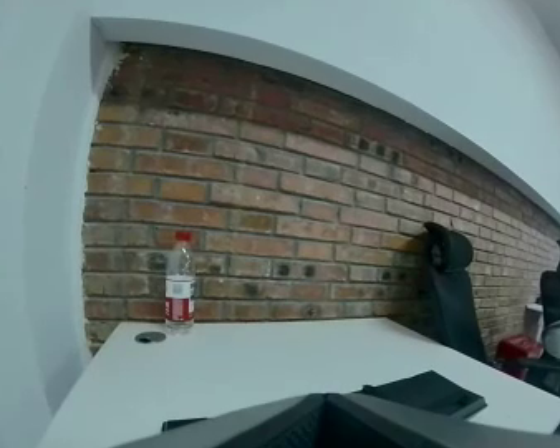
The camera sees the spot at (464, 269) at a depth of 0.813 m.
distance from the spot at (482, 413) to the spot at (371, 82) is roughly 0.761 m
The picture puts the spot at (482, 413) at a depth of 0.236 m.
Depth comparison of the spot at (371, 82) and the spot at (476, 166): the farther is the spot at (476, 166).
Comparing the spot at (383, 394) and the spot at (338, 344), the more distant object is the spot at (338, 344).
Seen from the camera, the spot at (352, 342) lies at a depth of 0.535 m.
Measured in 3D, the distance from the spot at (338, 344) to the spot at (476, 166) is 1.045 m.
